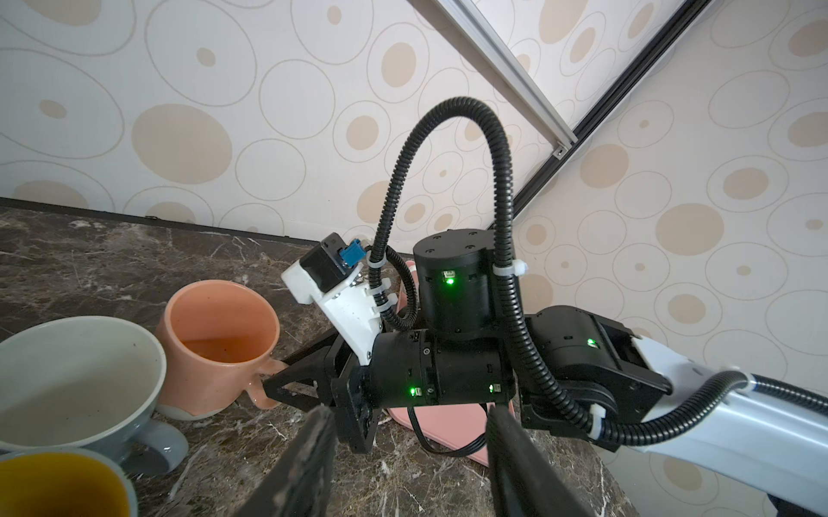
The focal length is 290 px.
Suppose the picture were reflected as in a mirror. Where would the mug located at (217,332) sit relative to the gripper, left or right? right
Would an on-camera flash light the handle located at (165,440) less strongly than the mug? no
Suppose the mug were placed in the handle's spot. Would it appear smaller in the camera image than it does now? no
